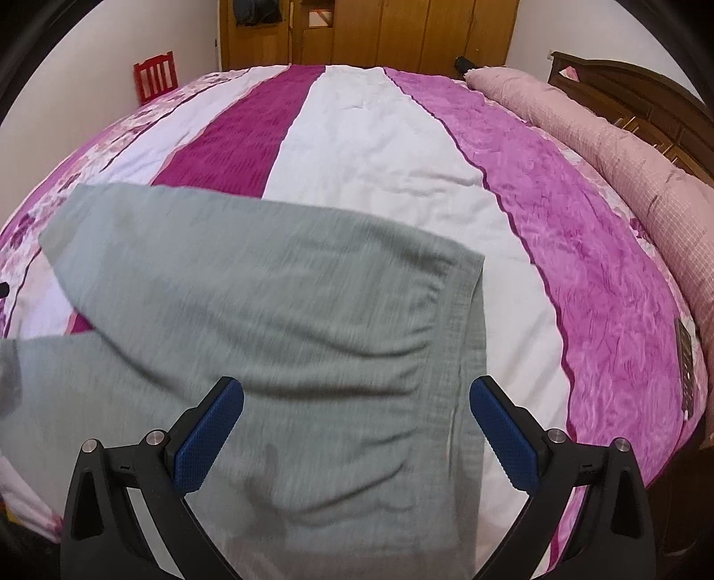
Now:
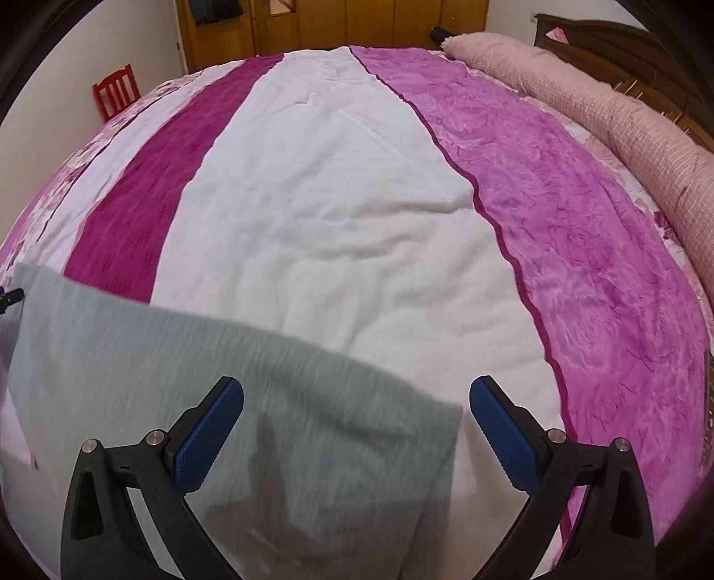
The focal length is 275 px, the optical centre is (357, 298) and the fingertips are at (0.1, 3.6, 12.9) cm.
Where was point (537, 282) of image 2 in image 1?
[523, 226]
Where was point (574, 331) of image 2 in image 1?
[551, 257]
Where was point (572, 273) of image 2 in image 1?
[549, 230]
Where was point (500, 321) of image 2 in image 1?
[500, 238]
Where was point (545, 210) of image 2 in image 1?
[532, 195]
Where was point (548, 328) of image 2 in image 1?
[531, 249]
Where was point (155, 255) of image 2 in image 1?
[262, 176]
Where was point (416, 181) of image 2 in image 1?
[447, 165]
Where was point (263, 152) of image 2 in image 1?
[339, 133]
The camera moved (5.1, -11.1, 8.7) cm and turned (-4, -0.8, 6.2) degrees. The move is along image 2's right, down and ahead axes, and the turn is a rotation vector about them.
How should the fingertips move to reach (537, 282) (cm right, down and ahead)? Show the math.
Same point in image 1: (523, 226)
Lens distortion: too large to triangulate
Depth by eye: about 17.3 cm
Right of the camera: about 13.4 cm
Down from the camera: about -1.2 cm
Offset = (right, down, depth) - fingertips = (13.4, -1.2, 17.3) - (0.1, 3.6, 12.9) = (13.3, -4.8, 4.4) cm
Between the fingers? no
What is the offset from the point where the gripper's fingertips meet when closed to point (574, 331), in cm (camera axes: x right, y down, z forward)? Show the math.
Same point in image 1: (551, 257)
Lens distortion: too large to triangulate
Depth by eye: about 15.3 cm
Right of the camera: about 15.8 cm
Down from the camera: about 2.4 cm
Offset = (right, down, depth) - fingertips = (15.8, 2.4, 15.3) - (0.1, 3.6, 12.9) = (15.7, -1.2, 2.4) cm
Between the fingers? no
